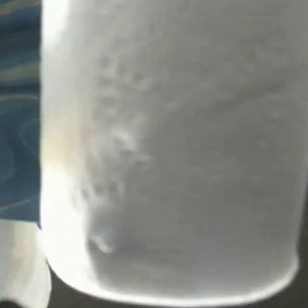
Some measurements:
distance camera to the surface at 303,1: 12 cm
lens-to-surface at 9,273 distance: 25 cm
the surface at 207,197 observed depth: 13 cm
